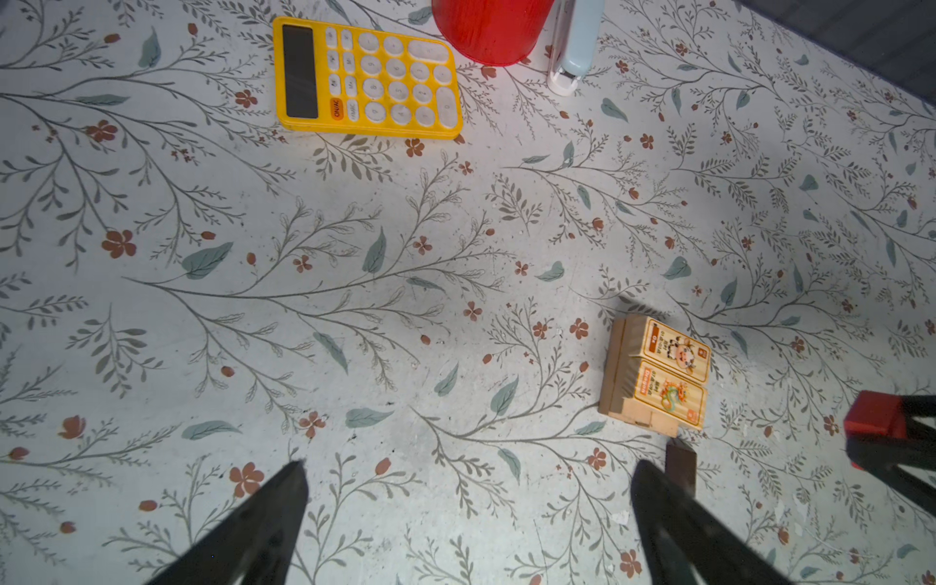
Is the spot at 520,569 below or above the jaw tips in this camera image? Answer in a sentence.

The spot at 520,569 appears below the jaw tips in the camera image.

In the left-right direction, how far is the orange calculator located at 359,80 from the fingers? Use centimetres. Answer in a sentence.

With respect to the gripper tips, the lateral displacement of the orange calculator located at 359,80 is 8.1 cm to the left.

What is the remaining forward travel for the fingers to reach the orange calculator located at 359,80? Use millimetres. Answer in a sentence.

The axial distance from the jaws to the orange calculator located at 359,80 is 237 mm.

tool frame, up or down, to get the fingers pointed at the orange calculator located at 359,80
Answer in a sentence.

For pointing at the orange calculator located at 359,80, the required vertical shift in the end effector's frame is up.

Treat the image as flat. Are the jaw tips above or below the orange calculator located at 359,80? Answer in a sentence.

In the image, the jaw tips are below the orange calculator located at 359,80.

